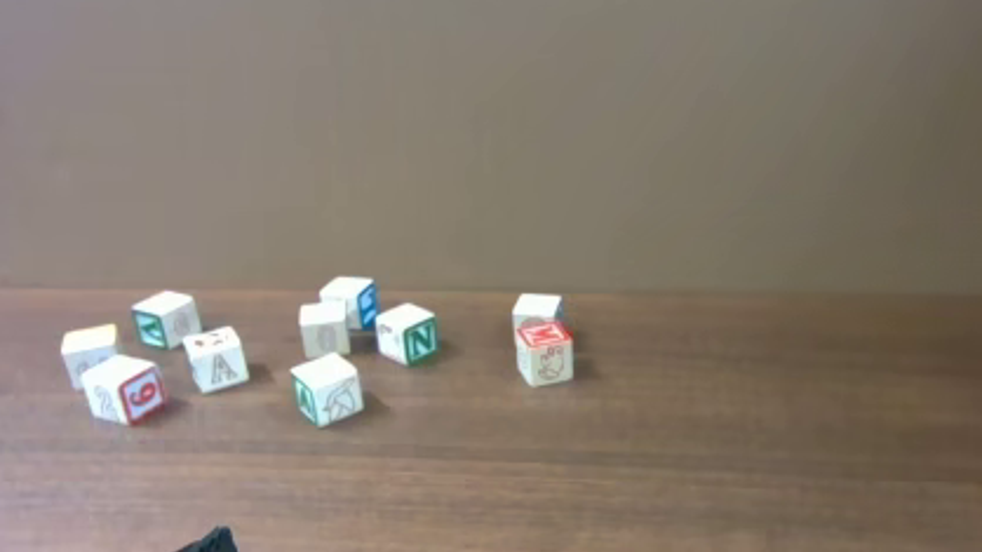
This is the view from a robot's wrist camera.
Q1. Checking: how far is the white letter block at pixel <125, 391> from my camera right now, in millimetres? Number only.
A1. 456

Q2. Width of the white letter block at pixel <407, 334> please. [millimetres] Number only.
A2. 43

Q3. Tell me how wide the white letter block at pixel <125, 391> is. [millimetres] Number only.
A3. 44

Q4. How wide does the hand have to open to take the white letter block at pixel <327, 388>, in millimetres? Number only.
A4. 41

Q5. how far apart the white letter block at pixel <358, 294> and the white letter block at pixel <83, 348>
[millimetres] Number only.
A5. 176

